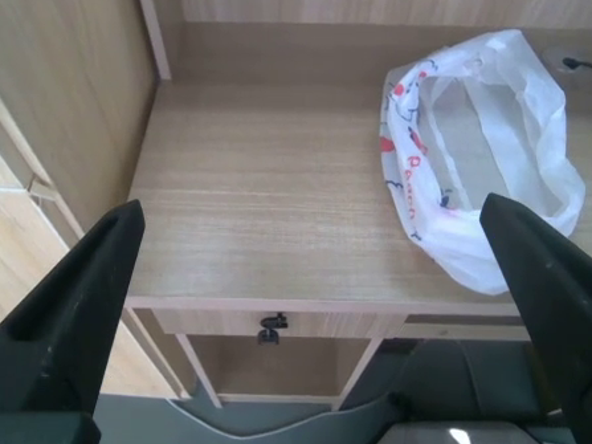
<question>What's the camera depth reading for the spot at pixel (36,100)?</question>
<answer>34.3 centimeters</answer>
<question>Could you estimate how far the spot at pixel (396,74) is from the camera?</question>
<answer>60.8 centimeters</answer>
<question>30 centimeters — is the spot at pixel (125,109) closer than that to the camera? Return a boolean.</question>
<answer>false</answer>
